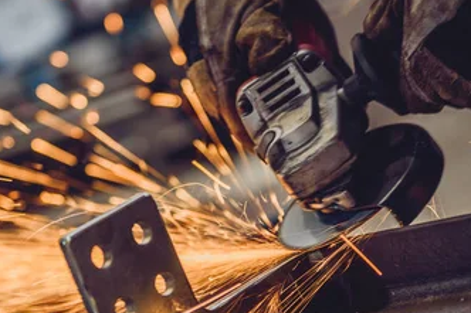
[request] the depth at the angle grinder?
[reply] approximately 49.5 centimeters
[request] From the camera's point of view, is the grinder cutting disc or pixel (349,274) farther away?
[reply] the grinder cutting disc
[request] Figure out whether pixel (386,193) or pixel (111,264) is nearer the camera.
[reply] pixel (111,264)
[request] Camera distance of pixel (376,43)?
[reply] approximately 48.9 centimeters
